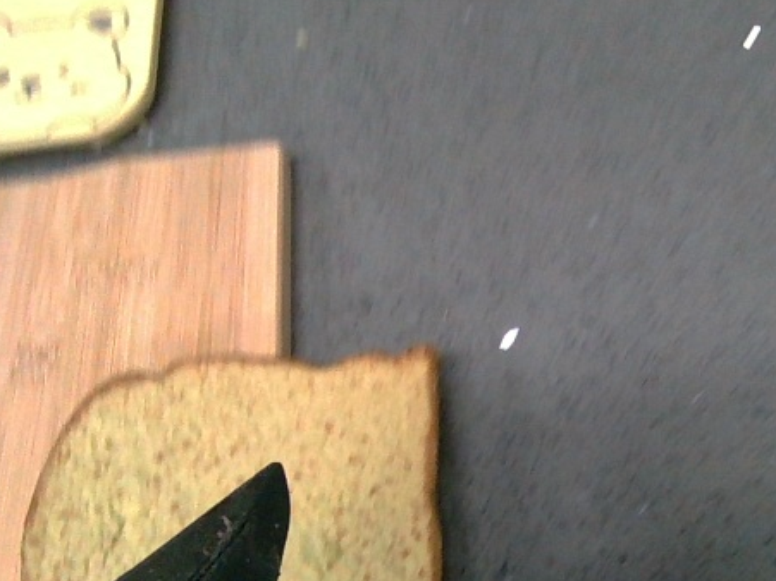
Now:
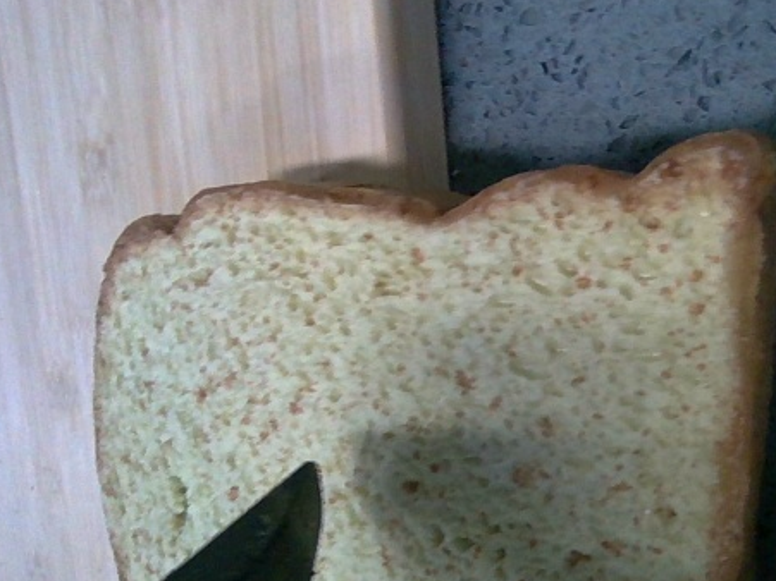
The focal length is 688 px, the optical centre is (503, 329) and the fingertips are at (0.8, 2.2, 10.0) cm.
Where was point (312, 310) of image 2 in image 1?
[250, 407]
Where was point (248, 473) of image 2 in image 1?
[190, 493]
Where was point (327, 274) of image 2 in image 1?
[262, 392]
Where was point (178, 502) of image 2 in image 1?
[120, 525]
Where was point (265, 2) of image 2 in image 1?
[210, 291]
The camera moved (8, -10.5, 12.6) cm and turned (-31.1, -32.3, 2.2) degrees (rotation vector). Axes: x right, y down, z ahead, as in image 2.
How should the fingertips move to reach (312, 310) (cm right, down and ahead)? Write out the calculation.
Match in image 1: (250, 407)
Lens distortion: small
Corrected for the turn = (250, 407) rotated by (31.1, 32.3, -2.2) degrees = (652, 10)
Disparity in x = 652 − 312 = 340 px
Pixels from centre = 652 − 503 = 149 px
Depth = (focal length × move right − pixels from centre × move ahead) / disparity = (688 × 8 − 149 × 12.6) / 340 = (5504 − 1877.4) / 340 = 3626.6 / 340 = 10.7 cm
Right of the camera = (x − centre x) × depth / focal length = (312 − 503) × 10.7 / 688 = -3.0 cm
Down from the camera = (y − centre y) × depth / focal length = (310 − 329) × 10.7 / 688 = -0.3 cm
Offset = (right, down, depth) − fingertips = (-3.0, -0.3, 10.7) − (0.8, 2.2, 10.0) = (-3.8, -2.5, 0.7) cm
Between the fingers? no
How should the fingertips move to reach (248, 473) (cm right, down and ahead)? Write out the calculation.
Match in image 1: (190, 493)
Lens distortion: small
Corrected for the turn = (190, 493) rotated by (31.1, 32.3, -2.2) degrees = (604, 105)
Disparity in y = 105 − 473 = -368 px
Pixels from centre = 105 − 329 = -224 px
Depth = (focal length × move down − pixels from centre × move ahead) / disparity = (688 × (-10.5) − (-224) × 12.6) / (-368) = (-7224 − (-2822.4)) / (-368) = -4401.6 / (-368) = 12.0 cm
Right of the camera = (x − centre x) × depth / focal length = (248 − 503) × 12.0 / 688 = -4.4 cm
Down from the camera = (y − centre y) × depth / focal length = (473 − 329) × 12.0 / 688 = 2.5 cm
Offset = (right, down, depth) − fingertips = (-4.4, 2.5, 12.0) − (0.8, 2.2, 10.0) = (-5.2, 0.3, 2.0) cm
Between the fingers? no
